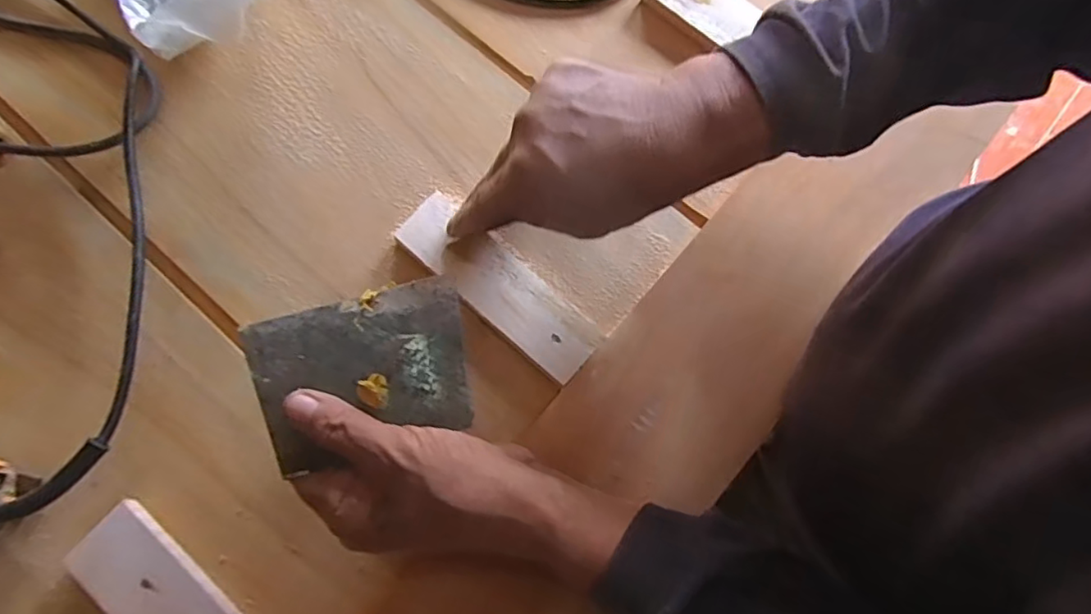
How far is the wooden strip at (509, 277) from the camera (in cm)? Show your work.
Edges: (414, 210), (584, 363)
Actual size ≈ 14.9 cm
Size in the image = √((584 − 414)² + (363 − 210)²) = 229 px
Focal length ≈ 600 px
Distance = focal length × actual size / size in the image = 600 × 14.9 / 229 = 39.0 cm
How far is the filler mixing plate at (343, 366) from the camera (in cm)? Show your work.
Edges: (258, 402), (463, 348)
Actual size ≈ 11.7 cm
Size in the image = √((463 − 258)² + (402 − 348)²) = 212 px
Distance = focal length × actual size / size in the image = 600 × 11.7 / 212 = 33.1 cm
